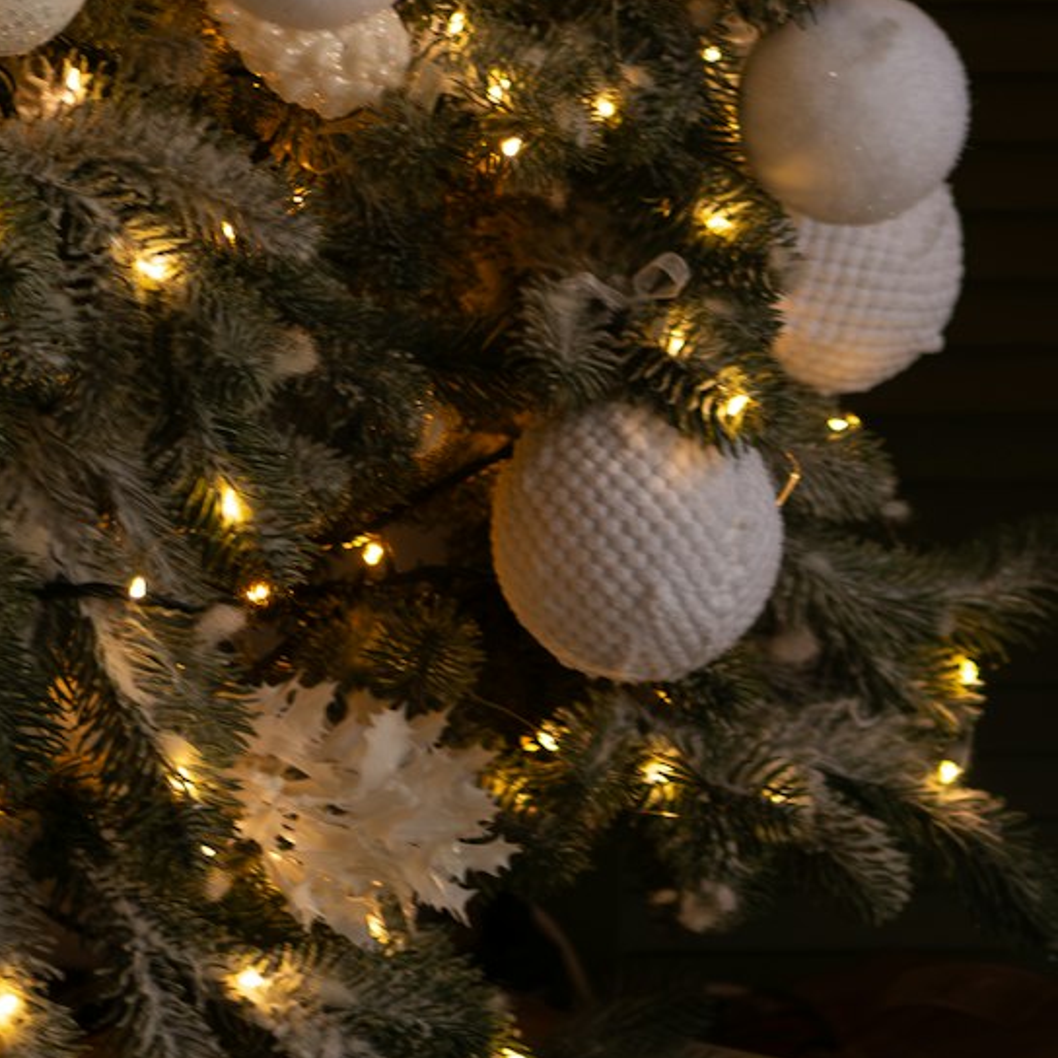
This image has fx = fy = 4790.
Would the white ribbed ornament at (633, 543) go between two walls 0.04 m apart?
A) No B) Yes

A)

